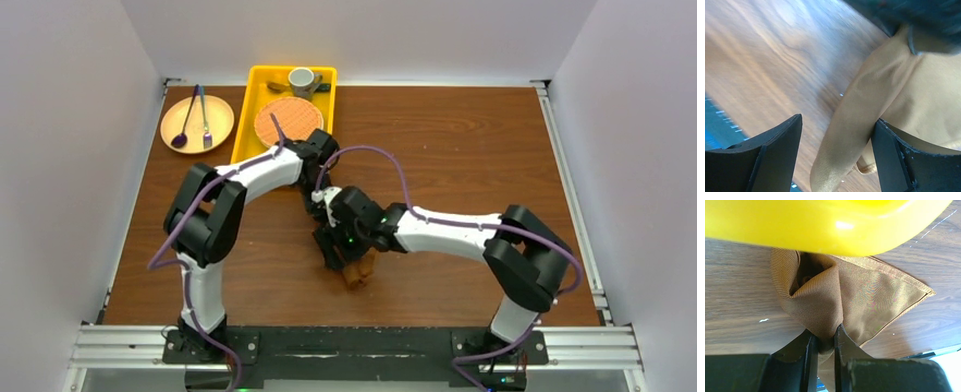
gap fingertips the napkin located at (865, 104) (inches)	1.4
